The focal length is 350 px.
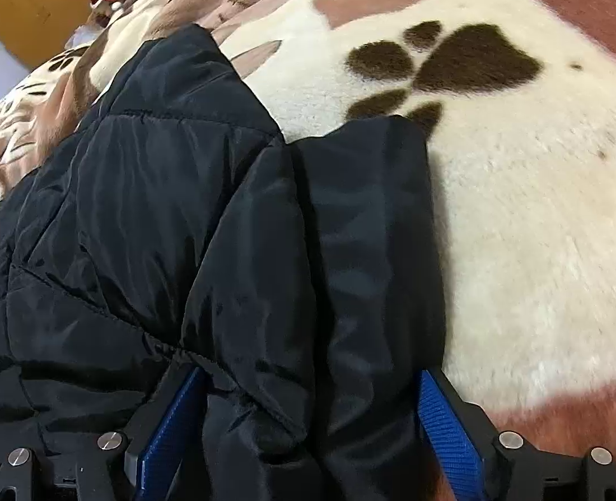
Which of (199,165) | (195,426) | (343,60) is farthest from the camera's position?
(343,60)

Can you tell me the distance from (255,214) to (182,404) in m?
0.06

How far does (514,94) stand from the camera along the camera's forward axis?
0.13 m

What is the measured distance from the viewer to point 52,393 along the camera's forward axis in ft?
0.34

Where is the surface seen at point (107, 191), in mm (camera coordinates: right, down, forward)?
(-83, -26, 124)

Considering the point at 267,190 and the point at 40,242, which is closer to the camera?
the point at 267,190

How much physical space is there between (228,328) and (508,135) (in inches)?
5.28

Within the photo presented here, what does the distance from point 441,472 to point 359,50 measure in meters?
0.24

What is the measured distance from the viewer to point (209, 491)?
81 mm

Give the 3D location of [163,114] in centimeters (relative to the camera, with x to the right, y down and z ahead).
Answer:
(-6.0, -5.8, 12.8)

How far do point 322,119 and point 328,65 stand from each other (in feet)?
0.17

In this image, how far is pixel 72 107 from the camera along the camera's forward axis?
1.586 ft

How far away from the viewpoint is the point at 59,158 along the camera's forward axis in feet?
0.49

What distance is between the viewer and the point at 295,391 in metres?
0.09

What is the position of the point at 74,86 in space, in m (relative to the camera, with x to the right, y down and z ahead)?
(-0.430, -0.317, 0.479)

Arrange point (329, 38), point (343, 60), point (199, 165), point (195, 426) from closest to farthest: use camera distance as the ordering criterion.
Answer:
1. point (195, 426)
2. point (199, 165)
3. point (343, 60)
4. point (329, 38)

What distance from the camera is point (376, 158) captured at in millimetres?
121

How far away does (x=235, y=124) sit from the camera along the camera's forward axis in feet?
0.40

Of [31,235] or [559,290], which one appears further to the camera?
[31,235]

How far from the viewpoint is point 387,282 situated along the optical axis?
0.327 ft

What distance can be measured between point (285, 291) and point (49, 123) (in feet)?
2.23

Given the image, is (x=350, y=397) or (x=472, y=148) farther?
(x=472, y=148)

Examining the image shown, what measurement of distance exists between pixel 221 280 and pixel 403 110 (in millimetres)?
130
